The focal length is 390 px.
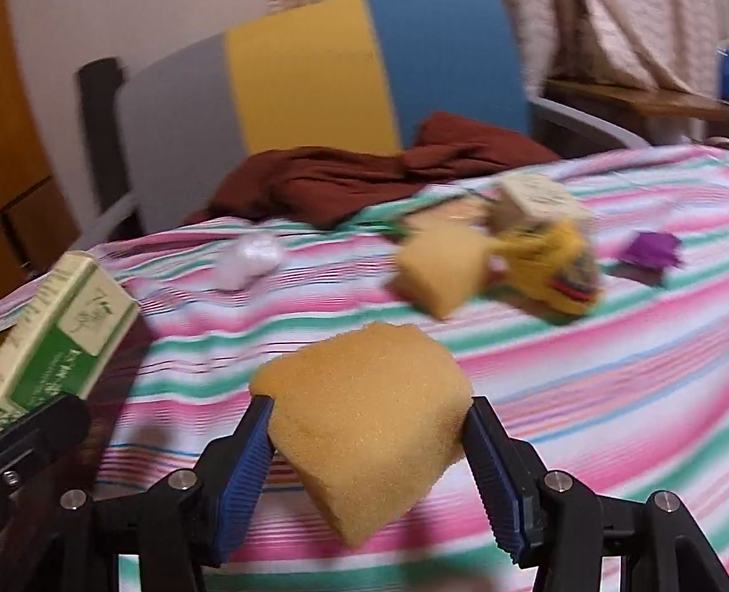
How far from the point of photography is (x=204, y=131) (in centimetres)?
90.1

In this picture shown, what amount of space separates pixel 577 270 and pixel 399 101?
2.687ft

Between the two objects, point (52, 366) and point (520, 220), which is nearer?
point (52, 366)

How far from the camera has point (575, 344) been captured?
218mm

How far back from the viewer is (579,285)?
0.714ft

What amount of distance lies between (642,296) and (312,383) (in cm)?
25.4

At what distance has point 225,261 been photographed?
340 mm

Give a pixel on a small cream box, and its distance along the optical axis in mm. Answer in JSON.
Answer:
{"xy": [535, 198], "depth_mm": 284}

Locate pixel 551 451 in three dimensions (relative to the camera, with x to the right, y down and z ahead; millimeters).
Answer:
(91, 75, 164)

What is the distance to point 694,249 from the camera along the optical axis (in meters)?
0.263

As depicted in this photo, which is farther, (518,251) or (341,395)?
(518,251)

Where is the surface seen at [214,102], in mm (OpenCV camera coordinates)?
(-390, -502, 875)

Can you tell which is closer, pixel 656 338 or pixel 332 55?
pixel 656 338

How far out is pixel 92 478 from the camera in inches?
7.26

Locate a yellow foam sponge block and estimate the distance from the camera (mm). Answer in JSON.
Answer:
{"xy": [364, 420], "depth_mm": 102}

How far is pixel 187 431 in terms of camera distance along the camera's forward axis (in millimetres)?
218

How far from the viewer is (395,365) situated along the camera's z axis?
4.70 inches

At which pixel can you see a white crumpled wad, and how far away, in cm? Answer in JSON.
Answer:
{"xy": [250, 255], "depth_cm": 33.4}

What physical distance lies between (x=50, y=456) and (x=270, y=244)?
266 millimetres

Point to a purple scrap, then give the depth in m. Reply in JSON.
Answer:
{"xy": [651, 250], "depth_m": 0.242}

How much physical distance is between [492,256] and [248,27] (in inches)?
37.93
